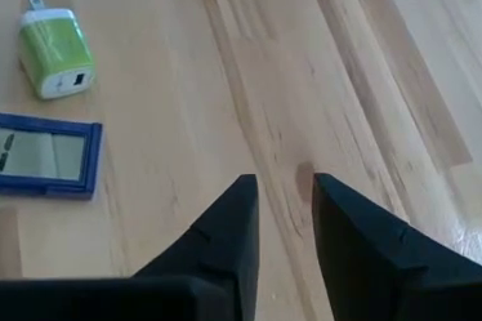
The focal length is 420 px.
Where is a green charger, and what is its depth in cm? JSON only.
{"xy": [54, 52], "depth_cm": 19.6}
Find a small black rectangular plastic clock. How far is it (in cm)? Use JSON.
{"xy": [10, 155], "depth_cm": 18.4}
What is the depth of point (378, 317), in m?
0.07
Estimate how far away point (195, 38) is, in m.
0.27
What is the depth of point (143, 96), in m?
0.24
